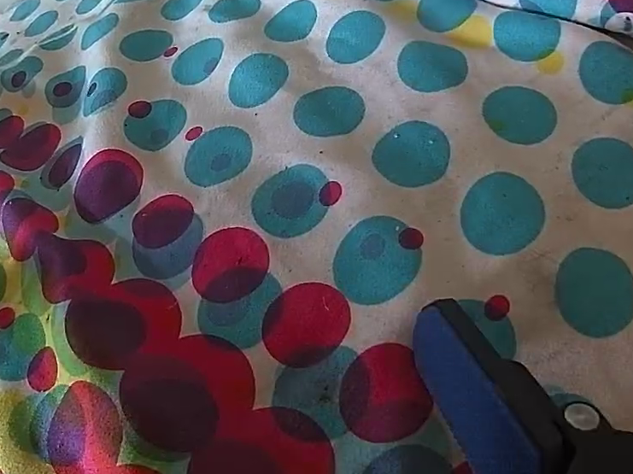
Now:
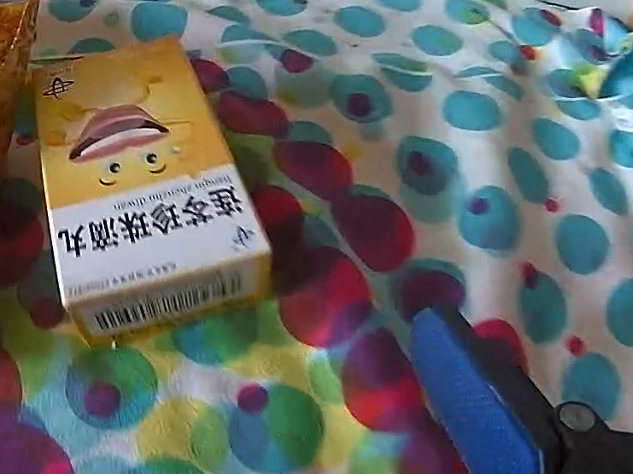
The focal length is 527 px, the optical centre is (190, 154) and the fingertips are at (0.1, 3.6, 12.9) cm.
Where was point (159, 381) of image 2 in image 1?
out of view
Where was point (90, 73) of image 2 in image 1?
out of view
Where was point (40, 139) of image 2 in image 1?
out of view
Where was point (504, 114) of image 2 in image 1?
[121, 17]
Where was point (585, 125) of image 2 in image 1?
out of view
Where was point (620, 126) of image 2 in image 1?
out of view
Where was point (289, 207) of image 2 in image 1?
out of view
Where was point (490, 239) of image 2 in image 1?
[98, 104]
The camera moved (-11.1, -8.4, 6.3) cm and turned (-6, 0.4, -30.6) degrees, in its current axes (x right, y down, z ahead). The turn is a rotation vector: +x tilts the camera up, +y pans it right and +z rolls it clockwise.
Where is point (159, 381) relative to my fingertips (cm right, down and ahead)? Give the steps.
Match in image 1: out of view, so can't triangulate
Estimated depth: about 12.9 cm
Right of the camera: about -0.8 cm
Down from the camera: about 6.0 cm
Offset = (right, down, depth) - fingertips = (-0.8, 6.0, 12.9) - (0.1, 3.6, 12.9) = (-0.9, 2.4, 0.0) cm
Between the fingers? no
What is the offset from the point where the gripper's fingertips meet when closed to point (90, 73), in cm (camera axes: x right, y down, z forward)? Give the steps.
Match in image 1: out of view, so can't triangulate
Estimated depth: about 16.2 cm
Right of the camera = (x - centre x) * depth / focal length = (90 - 190) * 16.2 / 527 = -3.1 cm
Down from the camera = (y - centre y) * depth / focal length = (73 - 154) * 16.2 / 527 = -2.5 cm
Offset = (right, down, depth) - fingertips = (-3.1, -2.5, 16.2) - (0.1, 3.6, 12.9) = (-3.2, -6.1, 3.3) cm
Between the fingers? no
